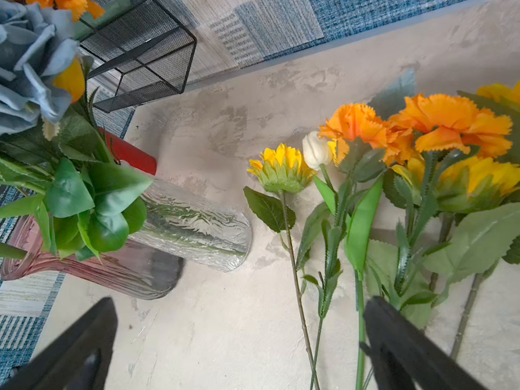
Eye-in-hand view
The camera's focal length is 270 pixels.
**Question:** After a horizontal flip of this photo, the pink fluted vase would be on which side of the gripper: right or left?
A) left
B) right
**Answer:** B) right

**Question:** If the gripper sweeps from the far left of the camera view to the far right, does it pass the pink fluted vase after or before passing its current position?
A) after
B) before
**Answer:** B) before

